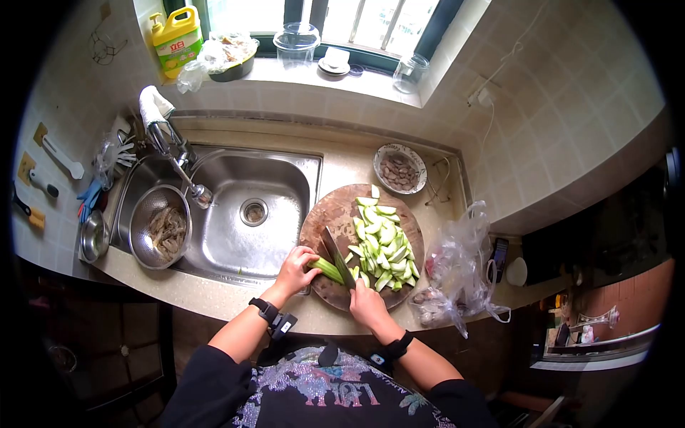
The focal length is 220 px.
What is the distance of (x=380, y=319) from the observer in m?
0.390

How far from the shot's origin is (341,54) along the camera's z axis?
50.9cm

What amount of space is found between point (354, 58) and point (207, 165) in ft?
1.876

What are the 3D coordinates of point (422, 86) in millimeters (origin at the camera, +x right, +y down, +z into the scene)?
(219, -339, 543)

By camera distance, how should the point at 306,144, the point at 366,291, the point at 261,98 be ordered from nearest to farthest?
the point at 366,291, the point at 261,98, the point at 306,144

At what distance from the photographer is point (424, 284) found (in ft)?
1.930

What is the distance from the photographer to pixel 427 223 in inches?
26.33

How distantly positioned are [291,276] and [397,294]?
278 mm

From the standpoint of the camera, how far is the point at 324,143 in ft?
2.240

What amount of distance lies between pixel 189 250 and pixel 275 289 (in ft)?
1.285

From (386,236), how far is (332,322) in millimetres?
266

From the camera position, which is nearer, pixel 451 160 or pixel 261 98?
pixel 261 98

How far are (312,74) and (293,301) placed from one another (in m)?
0.599

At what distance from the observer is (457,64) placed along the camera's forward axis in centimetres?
40.1

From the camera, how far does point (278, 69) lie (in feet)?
1.675

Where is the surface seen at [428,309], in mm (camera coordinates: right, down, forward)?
(222, 289, 519)

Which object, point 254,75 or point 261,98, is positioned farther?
point 261,98

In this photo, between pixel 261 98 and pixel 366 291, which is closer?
pixel 366 291

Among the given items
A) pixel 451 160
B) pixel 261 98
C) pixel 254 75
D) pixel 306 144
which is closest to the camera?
pixel 254 75

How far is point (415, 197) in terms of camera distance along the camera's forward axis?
684 millimetres

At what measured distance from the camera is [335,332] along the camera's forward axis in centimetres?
49.3

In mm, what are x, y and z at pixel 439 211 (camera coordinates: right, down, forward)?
(311, 26, 692)

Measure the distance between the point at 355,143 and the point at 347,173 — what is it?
0.113 meters
